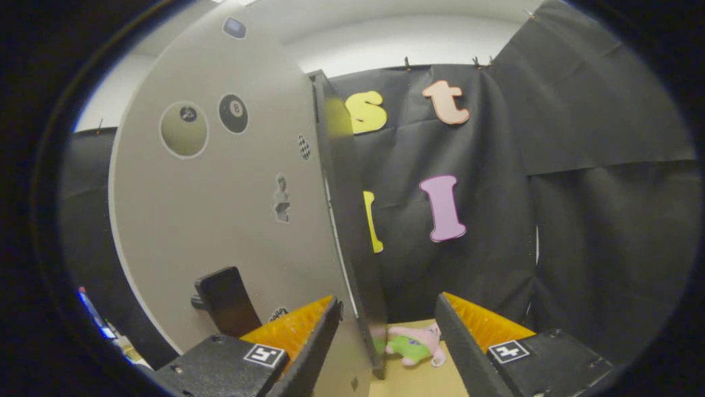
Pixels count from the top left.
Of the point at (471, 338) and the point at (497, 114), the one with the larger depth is the point at (497, 114).
